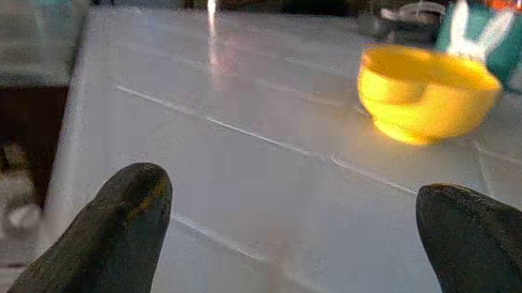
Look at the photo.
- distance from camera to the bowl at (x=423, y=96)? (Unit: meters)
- Approximately 0.256 meters.
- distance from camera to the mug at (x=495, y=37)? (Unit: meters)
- Approximately 0.330 meters.
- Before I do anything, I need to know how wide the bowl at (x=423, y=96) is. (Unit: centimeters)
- Approximately 9.2 centimeters.
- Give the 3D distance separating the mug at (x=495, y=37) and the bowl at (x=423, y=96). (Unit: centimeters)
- Approximately 13.6 centimeters.
